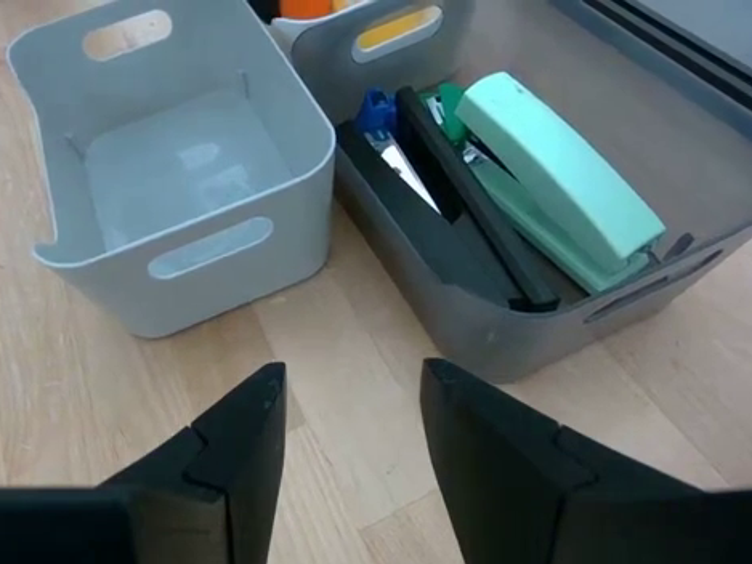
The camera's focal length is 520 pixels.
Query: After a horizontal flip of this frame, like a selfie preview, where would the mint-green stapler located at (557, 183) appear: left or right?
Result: left
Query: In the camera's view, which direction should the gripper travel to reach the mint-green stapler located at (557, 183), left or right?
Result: right
